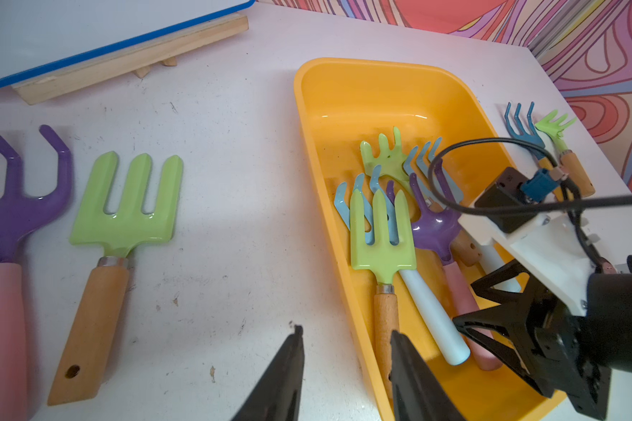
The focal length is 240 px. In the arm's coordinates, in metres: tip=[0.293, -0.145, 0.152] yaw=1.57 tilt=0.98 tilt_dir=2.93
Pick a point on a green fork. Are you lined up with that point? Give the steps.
Green fork: at (123, 216)
Going straight down, the gripper lands at: (299, 347)
Error right in the image ~ -0.162 m
Error up in the image ~ 0.095 m
Image right, in the arm's axes = (cos(yaw), sin(yaw)) = (cos(1.57), sin(1.57)) = (0.001, 1.000)
Image up, in the arm's axes = (-sin(yaw), cos(yaw)) = (-1.000, 0.001)
Move = error right * image right + error up * image up = -0.162 * (0.001, 1.000) + 0.095 * (-1.000, 0.001) = (-0.095, -0.162) m
Target = tip + move = (0.293, -0.145) + (-0.095, -0.162) = (0.198, -0.307) m
Length of the move = sqrt((-0.095)**2 + (-0.162)**2) = 0.188 m
Lined up (within 0.02 m)? 0.188 >= 0.02, so no
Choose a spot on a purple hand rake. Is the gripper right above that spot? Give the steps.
Purple hand rake: at (434, 227)
Going straight down, the gripper lands at: (299, 347)
Error right in the image ~ 0.140 m
Error up in the image ~ 0.113 m
Image right, in the arm's axes = (cos(yaw), sin(yaw)) = (cos(1.57), sin(1.57)) = (0.001, 1.000)
Image up, in the arm's axes = (-sin(yaw), cos(yaw)) = (-1.000, 0.001)
Move = error right * image right + error up * image up = 0.140 * (0.001, 1.000) + 0.113 * (-1.000, 0.001) = (-0.113, 0.140) m
Target = tip + move = (0.293, -0.145) + (-0.113, 0.140) = (0.180, -0.005) m
Length of the move = sqrt((-0.113)**2 + 0.140**2) = 0.180 m
Lined up (within 0.02 m)? 0.180 >= 0.02, so no
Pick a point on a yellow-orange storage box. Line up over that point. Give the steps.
Yellow-orange storage box: at (372, 66)
Going straight down, the gripper lands at: (299, 347)
Error right in the image ~ 0.053 m
Error up in the image ~ 0.278 m
Image right, in the arm's axes = (cos(yaw), sin(yaw)) = (cos(1.57), sin(1.57)) = (0.001, 1.000)
Image up, in the arm's axes = (-sin(yaw), cos(yaw)) = (-1.000, 0.001)
Move = error right * image right + error up * image up = 0.053 * (0.001, 1.000) + 0.278 * (-1.000, 0.001) = (-0.278, 0.053) m
Target = tip + move = (0.293, -0.145) + (-0.278, 0.053) = (0.015, -0.092) m
Length of the move = sqrt((-0.278)**2 + 0.053**2) = 0.283 m
Lined up already (within 0.02 m)? 0.283 >= 0.02, so no
